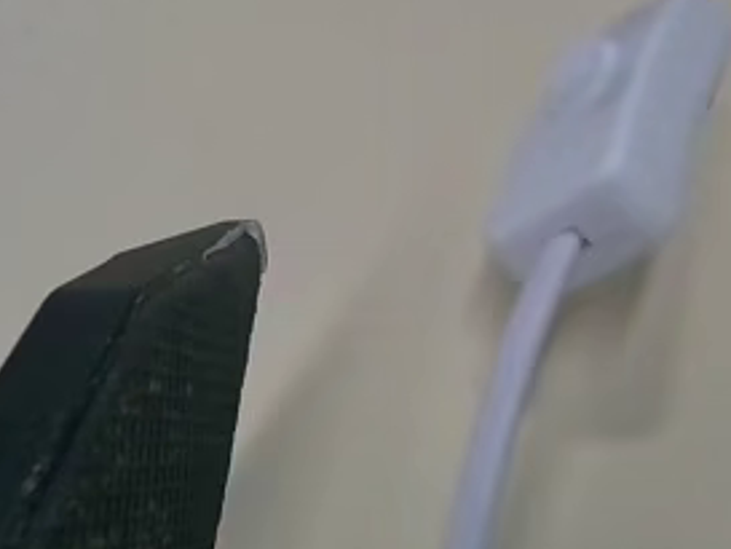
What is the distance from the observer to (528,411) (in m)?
0.142

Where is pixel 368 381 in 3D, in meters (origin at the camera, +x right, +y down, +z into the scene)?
(0.001, 0.015, 0.151)

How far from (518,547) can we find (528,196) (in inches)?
1.74

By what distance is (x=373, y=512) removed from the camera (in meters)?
0.138

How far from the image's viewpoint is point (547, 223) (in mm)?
133

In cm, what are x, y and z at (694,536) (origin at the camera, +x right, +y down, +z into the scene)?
(4.0, 3.2, 12.7)

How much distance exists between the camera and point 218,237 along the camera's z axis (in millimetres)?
96

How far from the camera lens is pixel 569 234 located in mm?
132

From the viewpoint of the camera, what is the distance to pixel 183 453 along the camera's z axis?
0.086 metres

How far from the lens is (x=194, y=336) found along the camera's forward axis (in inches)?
3.45

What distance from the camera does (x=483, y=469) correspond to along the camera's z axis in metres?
0.131

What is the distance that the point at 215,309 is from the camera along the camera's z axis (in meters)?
0.093

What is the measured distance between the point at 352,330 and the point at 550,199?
0.127 feet

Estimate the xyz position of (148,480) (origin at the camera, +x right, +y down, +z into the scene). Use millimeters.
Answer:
(-15, 14, 78)
